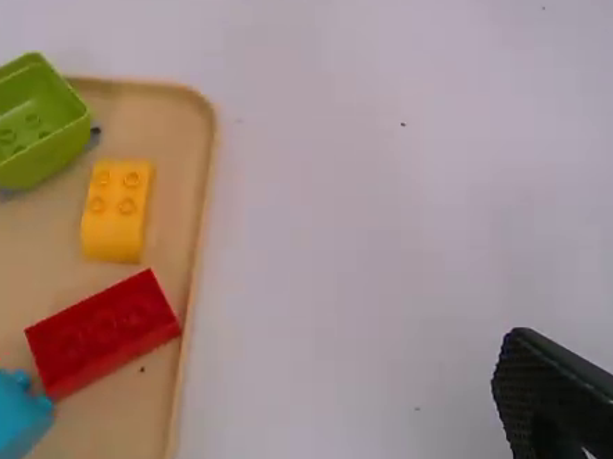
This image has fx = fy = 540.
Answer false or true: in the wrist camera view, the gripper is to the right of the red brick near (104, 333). true
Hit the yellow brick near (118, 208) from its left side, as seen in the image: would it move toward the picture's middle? yes
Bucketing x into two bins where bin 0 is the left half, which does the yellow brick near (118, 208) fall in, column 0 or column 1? column 0
